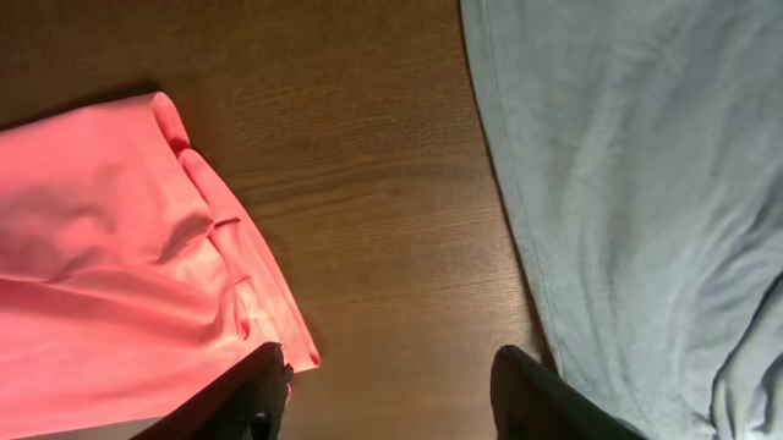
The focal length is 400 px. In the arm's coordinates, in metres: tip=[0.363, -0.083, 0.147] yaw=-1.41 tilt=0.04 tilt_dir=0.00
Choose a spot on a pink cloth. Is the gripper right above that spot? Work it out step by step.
Pink cloth: at (144, 295)
Where the gripper would land: (387, 179)
Offset right in the image ≈ -0.147 m
Offset up in the image ≈ -0.065 m
Image right, in the arm's axes = (cos(yaw), sin(yaw)) = (cos(-1.41), sin(-1.41)) = (0.160, -0.987)
Image up, in the arm's axes = (-sin(yaw), cos(yaw)) = (0.987, 0.160)
Move = offset right × image right + offset up × image up = -0.147 × (0.160, -0.987) + (-0.065) × (0.987, 0.160) = (-0.088, 0.135) m
New position = tip + move = (0.363, -0.083) + (-0.088, 0.135) = (0.275, 0.052) m
Length of the move = √((-0.088)² + 0.135²) = 0.161 m
Lined up (within 0.02 m)? 0.161 ≥ 0.02, so no
